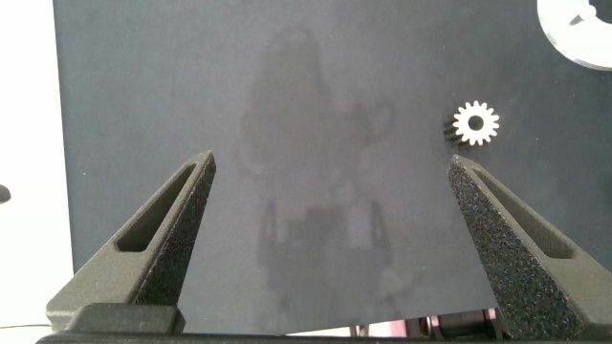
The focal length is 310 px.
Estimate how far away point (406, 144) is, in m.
0.318
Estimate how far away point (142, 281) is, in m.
0.069
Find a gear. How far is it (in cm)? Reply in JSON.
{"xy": [474, 135], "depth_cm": 29.0}
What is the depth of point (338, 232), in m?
0.313
